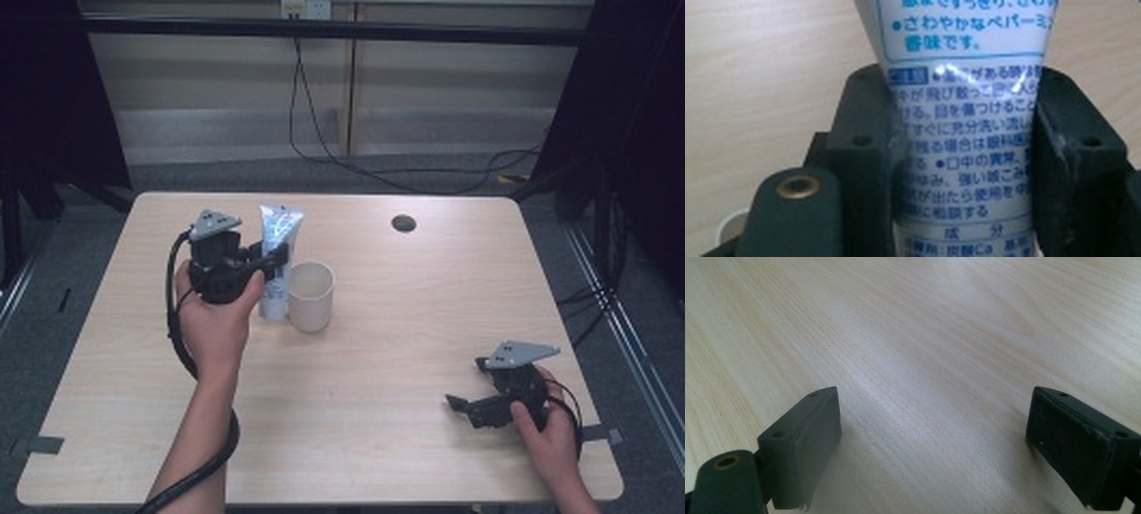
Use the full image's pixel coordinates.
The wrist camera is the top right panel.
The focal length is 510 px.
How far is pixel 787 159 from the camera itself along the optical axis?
0.32 meters

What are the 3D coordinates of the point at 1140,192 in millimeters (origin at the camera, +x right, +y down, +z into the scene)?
(31, 9, 72)

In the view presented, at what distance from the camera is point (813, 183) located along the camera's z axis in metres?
0.07

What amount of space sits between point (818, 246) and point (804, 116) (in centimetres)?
29.4

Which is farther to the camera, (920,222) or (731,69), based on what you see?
(731,69)

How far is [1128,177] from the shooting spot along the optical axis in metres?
0.08

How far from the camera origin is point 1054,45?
472 millimetres

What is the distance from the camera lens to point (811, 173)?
0.248 ft

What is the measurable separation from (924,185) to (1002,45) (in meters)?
0.03

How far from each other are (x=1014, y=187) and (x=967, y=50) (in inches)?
1.00

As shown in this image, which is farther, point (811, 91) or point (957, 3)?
point (811, 91)

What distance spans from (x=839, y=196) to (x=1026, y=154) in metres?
0.04

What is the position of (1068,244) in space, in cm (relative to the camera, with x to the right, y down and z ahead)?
(2.4, 1.8, 8.3)

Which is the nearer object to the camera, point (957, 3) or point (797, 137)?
point (957, 3)

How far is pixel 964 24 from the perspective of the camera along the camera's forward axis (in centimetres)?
8.8

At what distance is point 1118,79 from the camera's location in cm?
46.3

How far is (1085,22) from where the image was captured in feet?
1.68
